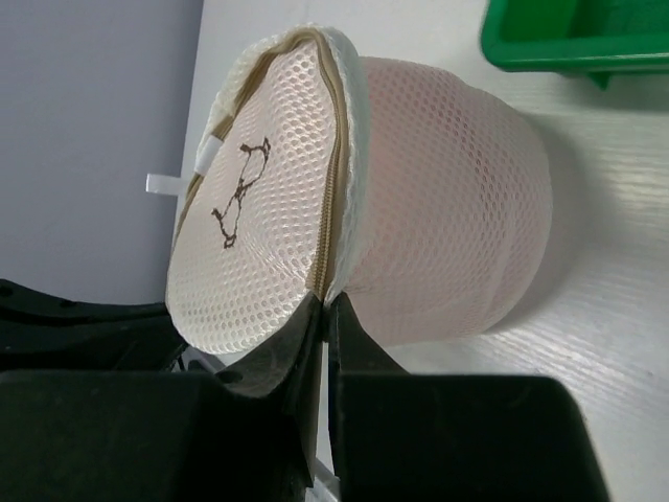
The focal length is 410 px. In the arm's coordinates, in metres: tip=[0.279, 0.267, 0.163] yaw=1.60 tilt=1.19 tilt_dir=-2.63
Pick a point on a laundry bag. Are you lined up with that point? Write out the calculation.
Laundry bag: at (377, 180)
Spot straight below the gripper: (523, 294)
Error right in the image ~ 0.017 m (as if seen from straight overhead; perspective puts the point's pixel left of the landing spot)
Error up in the image ~ 0.043 m
Image right, in the arm's axes = (cos(yaw), sin(yaw)) = (cos(1.60), sin(1.60)) = (-0.029, 1.000)
Image up, in the arm's axes = (-sin(yaw), cos(yaw)) = (-1.000, -0.029)
Move = error right * image right + error up * image up = 0.017 * (-0.029, 1.000) + 0.043 * (-1.000, -0.029) = (-0.043, 0.016) m
Target = tip + move = (0.279, 0.267) + (-0.043, 0.016) = (0.236, 0.283) m
Length of the move = sqrt((-0.043)**2 + 0.016**2) = 0.046 m
Lined up (within 0.02 m)? 0.046 >= 0.02, so no
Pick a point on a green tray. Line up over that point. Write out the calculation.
Green tray: at (602, 39)
Spot straight below the gripper: (523, 294)
Error right in the image ~ 0.067 m
Error up in the image ~ 0.105 m
Image right, in the arm's axes = (cos(yaw), sin(yaw)) = (cos(1.60), sin(1.60)) = (-0.029, 1.000)
Image up, in the arm's axes = (-sin(yaw), cos(yaw)) = (-1.000, -0.029)
Move = error right * image right + error up * image up = 0.067 * (-0.029, 1.000) + 0.105 * (-1.000, -0.029) = (-0.107, 0.064) m
Target = tip + move = (0.279, 0.267) + (-0.107, 0.064) = (0.172, 0.331) m
Length of the move = sqrt((-0.107)**2 + 0.064**2) = 0.125 m
Already lined up (within 0.02 m)? 0.125 >= 0.02, so no
